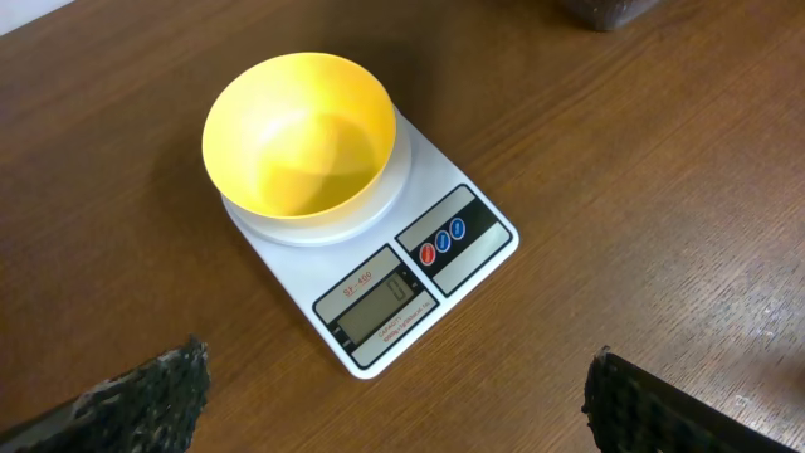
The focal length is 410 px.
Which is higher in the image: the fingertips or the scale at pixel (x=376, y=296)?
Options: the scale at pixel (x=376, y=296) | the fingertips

the scale at pixel (x=376, y=296)

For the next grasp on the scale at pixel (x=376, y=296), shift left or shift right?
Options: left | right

left

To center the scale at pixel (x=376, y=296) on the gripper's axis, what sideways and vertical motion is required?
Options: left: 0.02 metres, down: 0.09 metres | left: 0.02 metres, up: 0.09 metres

left: 0.02 metres, down: 0.09 metres

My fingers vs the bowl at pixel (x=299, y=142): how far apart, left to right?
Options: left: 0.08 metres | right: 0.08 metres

left: 0.08 metres

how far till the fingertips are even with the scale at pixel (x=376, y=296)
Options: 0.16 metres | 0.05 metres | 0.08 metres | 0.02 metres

0.16 metres

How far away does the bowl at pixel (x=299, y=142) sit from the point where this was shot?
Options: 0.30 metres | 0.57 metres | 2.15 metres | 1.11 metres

0.30 metres

